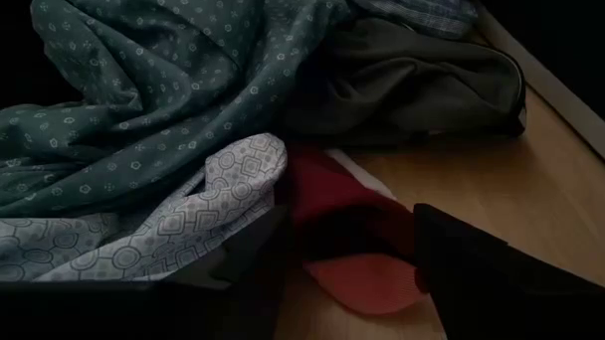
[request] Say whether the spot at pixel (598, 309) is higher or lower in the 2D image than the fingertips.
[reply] Lower.
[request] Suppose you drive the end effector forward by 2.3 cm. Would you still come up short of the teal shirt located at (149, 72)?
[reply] Yes.
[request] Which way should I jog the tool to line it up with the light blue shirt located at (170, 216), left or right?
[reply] Left.
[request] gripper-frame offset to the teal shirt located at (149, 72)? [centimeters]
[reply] Left: 8.5 cm, then up: 4.3 cm, then forward: 4.9 cm.
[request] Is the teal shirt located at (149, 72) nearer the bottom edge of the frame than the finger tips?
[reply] No.
